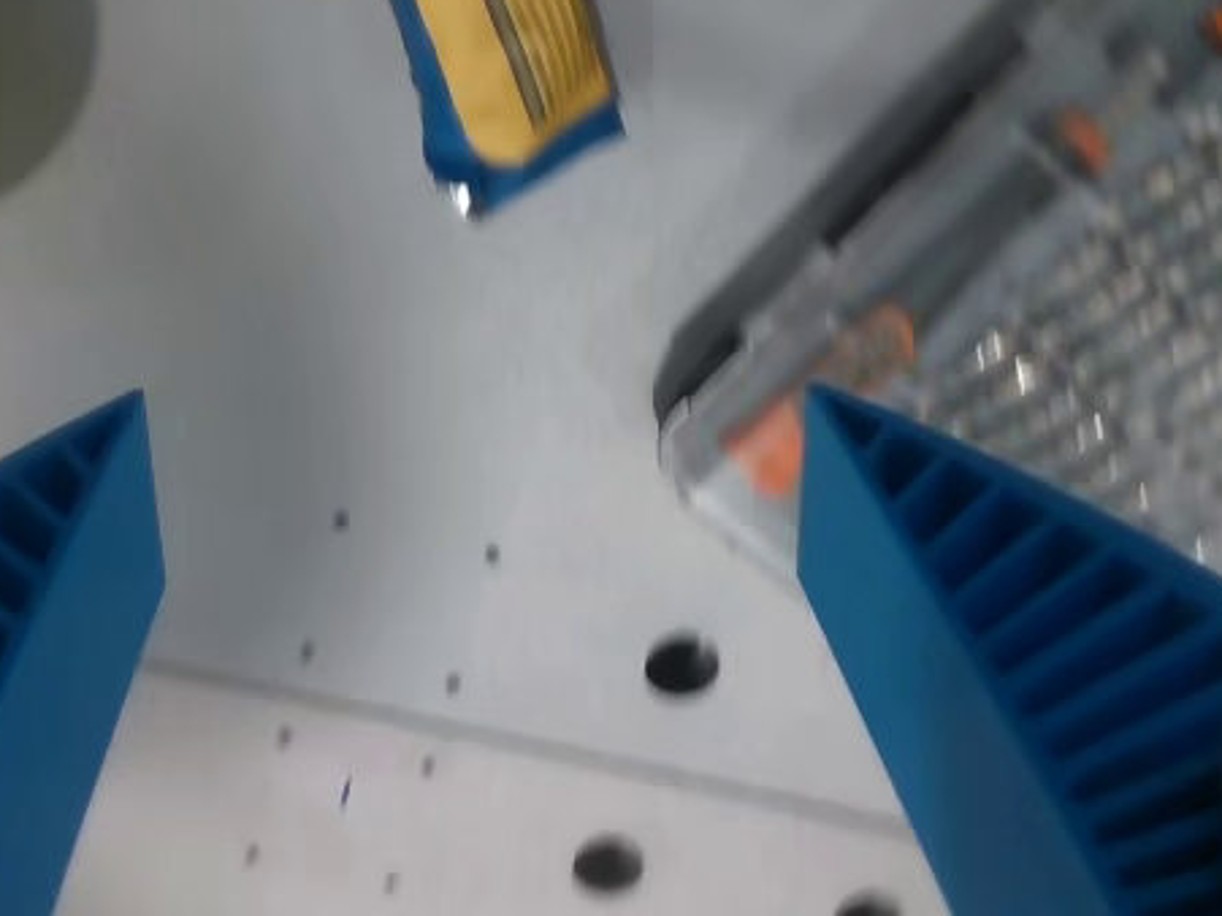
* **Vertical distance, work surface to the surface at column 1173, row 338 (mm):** 20
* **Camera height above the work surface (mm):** 334
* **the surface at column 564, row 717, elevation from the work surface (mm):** 0
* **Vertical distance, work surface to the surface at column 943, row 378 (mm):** 19
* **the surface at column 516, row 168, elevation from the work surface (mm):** 27
